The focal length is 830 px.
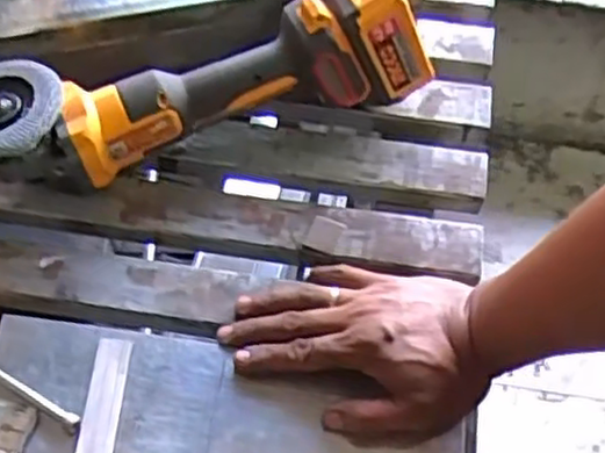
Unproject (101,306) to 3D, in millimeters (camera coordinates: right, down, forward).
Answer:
(-152, 60, 616)

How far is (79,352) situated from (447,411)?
26.5 cm

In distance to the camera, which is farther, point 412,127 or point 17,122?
point 412,127

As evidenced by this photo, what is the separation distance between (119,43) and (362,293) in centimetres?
30.6

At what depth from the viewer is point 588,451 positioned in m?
1.47

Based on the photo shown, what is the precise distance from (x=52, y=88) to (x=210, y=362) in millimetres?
231

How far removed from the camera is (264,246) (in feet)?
2.16

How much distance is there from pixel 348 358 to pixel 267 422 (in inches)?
2.85

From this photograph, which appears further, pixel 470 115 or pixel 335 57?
pixel 470 115

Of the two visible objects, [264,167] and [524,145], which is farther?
[524,145]

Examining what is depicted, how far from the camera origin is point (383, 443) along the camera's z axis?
1.870 feet

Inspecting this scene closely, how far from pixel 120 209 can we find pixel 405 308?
0.803 feet

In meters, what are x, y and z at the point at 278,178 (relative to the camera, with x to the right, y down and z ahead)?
(-0.021, -0.040, 0.701)

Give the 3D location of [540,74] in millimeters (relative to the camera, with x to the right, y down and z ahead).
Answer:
(467, -295, 1683)

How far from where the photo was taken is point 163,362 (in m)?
0.59

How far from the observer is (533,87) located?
1718mm

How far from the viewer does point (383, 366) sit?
55.5 centimetres

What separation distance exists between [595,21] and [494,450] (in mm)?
787

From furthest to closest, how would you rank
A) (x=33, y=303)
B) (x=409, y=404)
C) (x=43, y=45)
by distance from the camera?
1. (x=43, y=45)
2. (x=33, y=303)
3. (x=409, y=404)

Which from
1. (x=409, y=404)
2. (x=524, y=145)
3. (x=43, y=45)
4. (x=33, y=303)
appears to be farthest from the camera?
(x=524, y=145)

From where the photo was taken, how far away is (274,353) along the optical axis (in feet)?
1.91

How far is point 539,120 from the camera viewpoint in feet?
5.94

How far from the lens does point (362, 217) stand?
674 millimetres
